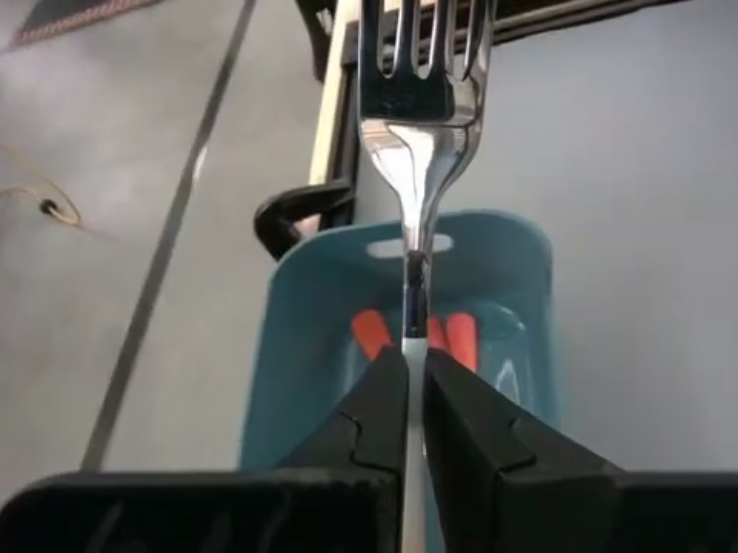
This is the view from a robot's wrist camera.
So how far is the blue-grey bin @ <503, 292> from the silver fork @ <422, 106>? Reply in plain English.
About 0.198 m, straight-line.

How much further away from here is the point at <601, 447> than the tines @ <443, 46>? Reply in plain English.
Around 0.143 m, I think.

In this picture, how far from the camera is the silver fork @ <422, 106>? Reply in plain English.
Approximately 0.098 m.

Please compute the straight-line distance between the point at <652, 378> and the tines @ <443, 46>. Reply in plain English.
About 0.219 m, straight-line.

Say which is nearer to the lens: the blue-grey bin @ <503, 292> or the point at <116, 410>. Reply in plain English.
The blue-grey bin @ <503, 292>, it seems.

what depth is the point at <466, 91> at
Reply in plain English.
About 0.098 m from the camera.

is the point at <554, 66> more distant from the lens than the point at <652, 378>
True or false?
True

